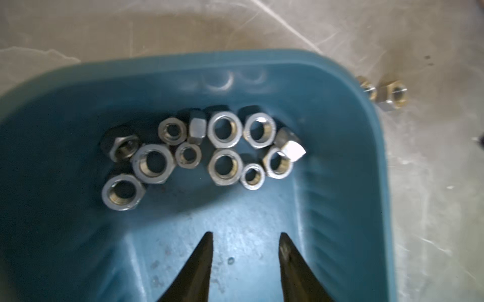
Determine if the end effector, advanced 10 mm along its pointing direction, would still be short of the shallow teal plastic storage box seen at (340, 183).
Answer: yes
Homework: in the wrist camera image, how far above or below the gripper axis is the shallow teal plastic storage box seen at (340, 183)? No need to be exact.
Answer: up by 19 mm
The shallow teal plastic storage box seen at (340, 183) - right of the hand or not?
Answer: yes
